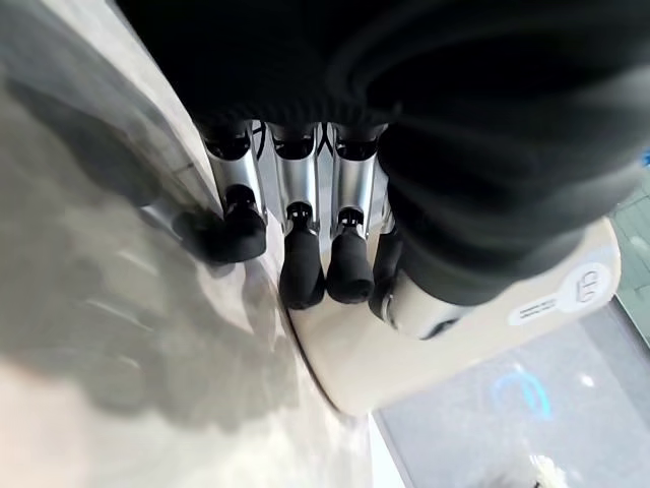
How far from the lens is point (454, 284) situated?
79 mm

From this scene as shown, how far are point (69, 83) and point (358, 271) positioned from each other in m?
0.101

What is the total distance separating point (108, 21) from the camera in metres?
0.115

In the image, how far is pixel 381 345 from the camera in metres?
0.173

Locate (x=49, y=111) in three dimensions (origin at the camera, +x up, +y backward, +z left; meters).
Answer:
(0.032, -0.065, 0.058)

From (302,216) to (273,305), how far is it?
1.90 inches

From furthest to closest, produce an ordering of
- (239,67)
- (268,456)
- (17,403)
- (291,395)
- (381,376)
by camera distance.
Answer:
(381,376) > (291,395) > (268,456) > (239,67) > (17,403)

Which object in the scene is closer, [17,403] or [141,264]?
[17,403]

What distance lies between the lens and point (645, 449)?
386 mm

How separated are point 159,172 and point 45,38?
39 mm

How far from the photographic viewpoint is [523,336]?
6.82 inches

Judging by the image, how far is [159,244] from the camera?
0.084 m

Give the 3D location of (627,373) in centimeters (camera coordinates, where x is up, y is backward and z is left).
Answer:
(-14.2, -40.3, -39.0)

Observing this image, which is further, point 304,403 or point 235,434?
point 304,403

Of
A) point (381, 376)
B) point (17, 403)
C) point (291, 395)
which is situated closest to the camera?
point (17, 403)

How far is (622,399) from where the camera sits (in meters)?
0.400

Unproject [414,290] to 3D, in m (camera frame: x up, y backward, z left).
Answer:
(-0.008, -0.095, -0.026)

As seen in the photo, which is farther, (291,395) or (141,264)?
(291,395)

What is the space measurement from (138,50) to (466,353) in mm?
218

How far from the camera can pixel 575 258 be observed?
15.4cm

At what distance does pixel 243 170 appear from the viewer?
12.0 cm

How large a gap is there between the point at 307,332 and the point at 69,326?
0.132 meters

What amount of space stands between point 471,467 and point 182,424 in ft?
1.438
